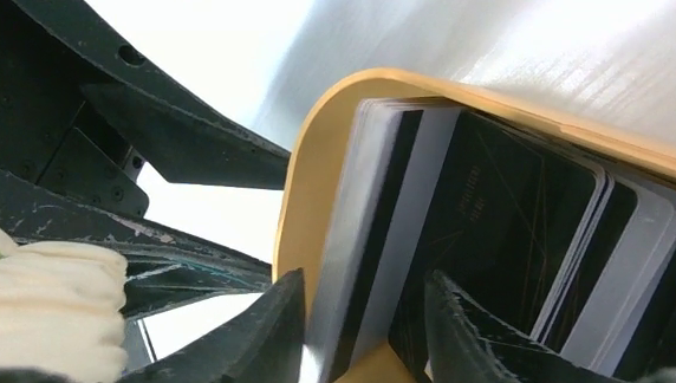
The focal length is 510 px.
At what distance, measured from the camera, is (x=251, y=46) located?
257mm

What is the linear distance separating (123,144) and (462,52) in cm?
14.5

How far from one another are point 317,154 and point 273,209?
3.60 inches

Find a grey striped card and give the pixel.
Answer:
(374, 232)

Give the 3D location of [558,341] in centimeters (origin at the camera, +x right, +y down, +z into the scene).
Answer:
(6.1, 4.1, 13.6)

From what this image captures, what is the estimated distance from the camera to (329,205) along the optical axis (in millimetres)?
176

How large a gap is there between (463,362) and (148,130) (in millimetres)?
162

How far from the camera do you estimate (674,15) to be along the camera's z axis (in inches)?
4.82

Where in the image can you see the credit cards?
(515, 214)

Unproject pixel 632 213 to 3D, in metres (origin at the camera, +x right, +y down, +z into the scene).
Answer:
(0.074, 0.005, 0.123)

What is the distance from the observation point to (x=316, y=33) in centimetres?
22.1

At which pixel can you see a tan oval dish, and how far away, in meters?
(299, 190), 0.169 meters

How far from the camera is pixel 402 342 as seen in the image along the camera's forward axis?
6.86 inches

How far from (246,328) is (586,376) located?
0.197 ft

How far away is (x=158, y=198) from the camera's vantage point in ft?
1.136

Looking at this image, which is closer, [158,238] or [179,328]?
[158,238]

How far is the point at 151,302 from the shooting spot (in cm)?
19.7

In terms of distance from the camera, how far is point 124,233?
0.537 feet

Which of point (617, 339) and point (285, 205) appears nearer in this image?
point (617, 339)
